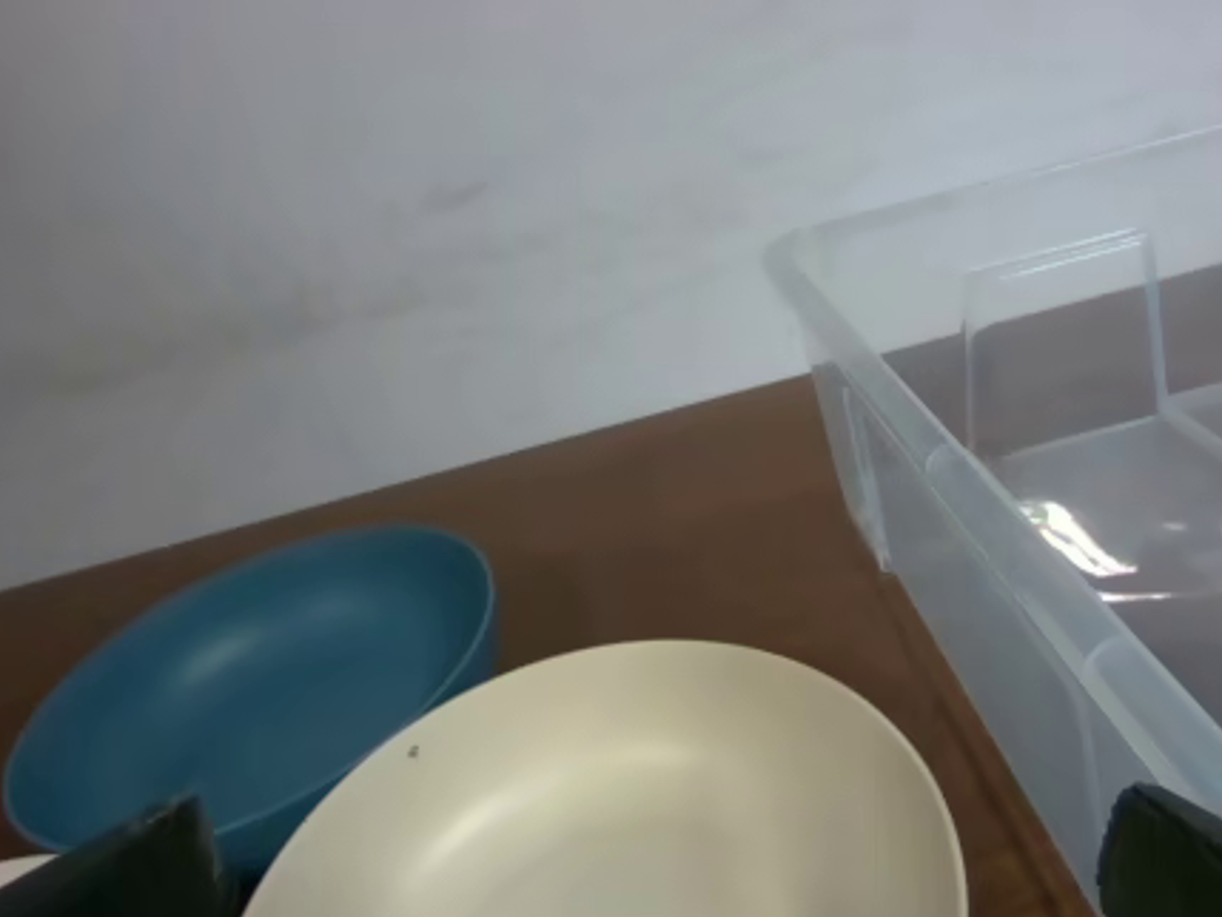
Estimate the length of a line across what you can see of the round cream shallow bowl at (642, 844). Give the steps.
Actual size ≈ 19.4 cm
Opposite edges: (297, 832), (952, 832)
Size in pixels = 952 − 297 = 655 px
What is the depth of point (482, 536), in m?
0.533
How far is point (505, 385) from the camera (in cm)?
60.1
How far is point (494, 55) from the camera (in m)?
0.511
